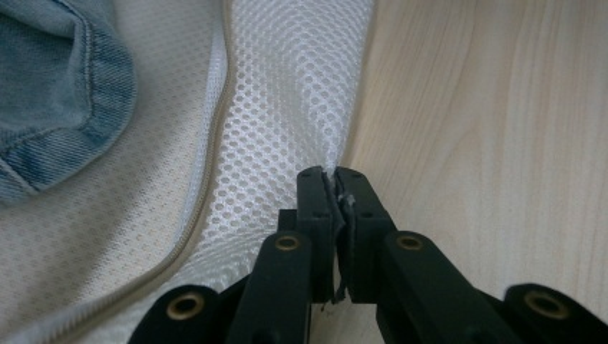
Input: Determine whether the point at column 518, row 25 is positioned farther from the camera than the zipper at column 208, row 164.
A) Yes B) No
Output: A
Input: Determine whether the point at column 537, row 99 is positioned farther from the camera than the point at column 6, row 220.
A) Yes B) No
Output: A
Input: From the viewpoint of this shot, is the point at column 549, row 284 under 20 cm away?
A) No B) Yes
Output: B
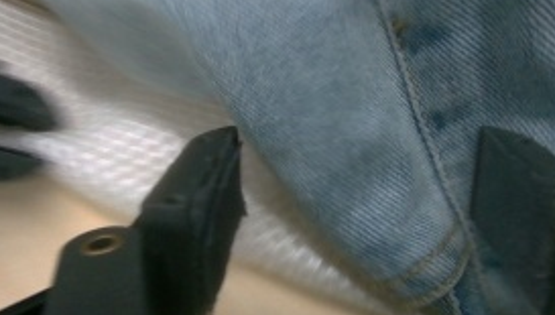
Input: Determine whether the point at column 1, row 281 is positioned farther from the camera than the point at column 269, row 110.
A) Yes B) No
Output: A
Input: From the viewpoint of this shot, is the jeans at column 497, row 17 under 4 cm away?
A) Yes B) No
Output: B
